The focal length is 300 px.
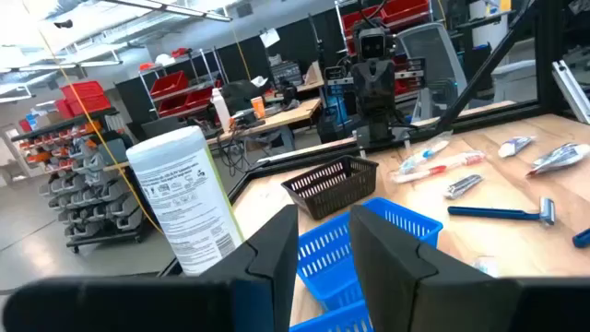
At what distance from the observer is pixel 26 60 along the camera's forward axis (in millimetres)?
4105

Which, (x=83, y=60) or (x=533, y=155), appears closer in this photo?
(x=533, y=155)

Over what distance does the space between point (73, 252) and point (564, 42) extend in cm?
397.6

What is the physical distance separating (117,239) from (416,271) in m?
3.537

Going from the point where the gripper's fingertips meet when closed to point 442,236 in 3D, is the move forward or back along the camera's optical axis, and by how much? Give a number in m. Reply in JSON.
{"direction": "forward", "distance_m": 0.271}

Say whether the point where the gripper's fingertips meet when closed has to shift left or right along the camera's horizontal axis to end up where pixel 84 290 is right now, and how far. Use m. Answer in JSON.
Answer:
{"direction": "left", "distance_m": 0.035}

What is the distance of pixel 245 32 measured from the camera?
4.236 meters

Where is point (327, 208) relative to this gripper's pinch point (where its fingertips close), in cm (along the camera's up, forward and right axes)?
(-4.8, 39.3, 4.1)

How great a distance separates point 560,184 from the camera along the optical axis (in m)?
0.407

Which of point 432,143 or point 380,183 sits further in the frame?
point 432,143

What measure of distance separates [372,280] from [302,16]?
451.7 centimetres

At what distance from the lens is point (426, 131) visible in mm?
714

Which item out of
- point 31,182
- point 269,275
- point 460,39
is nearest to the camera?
point 269,275

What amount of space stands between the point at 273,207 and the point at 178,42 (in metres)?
4.614

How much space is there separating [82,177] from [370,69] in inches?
126.04

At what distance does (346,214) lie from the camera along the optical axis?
1.282ft

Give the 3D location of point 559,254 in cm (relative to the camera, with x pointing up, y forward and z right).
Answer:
(-8.7, 30.3, 26.9)

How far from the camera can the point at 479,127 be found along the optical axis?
0.690m

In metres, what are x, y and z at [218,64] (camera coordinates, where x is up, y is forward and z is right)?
(1.529, 4.345, -1.148)

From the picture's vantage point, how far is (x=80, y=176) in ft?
9.387

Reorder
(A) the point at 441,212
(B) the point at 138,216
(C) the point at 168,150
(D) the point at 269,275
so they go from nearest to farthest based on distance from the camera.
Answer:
(D) the point at 269,275
(C) the point at 168,150
(A) the point at 441,212
(B) the point at 138,216

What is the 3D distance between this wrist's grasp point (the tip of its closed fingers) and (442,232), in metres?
0.336

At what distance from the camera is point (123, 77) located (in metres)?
4.483

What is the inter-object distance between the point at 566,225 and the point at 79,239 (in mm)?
3814

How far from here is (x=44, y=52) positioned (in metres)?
4.181

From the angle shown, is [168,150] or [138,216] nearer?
[168,150]

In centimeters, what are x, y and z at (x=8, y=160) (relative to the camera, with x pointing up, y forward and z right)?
(11.3, 420.2, -410.6)
